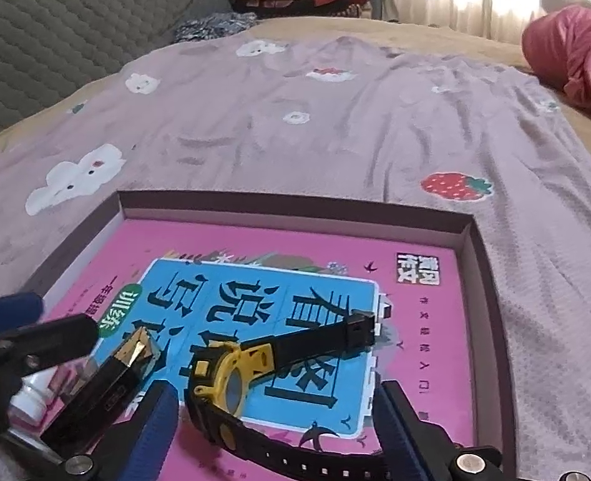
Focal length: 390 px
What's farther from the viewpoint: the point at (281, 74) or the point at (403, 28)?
point at (403, 28)

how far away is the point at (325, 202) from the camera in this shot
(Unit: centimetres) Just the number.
29.1

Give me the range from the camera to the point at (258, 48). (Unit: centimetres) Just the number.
84.2

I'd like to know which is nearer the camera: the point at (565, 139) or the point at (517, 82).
point at (565, 139)

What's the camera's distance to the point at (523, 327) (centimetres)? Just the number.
21.7

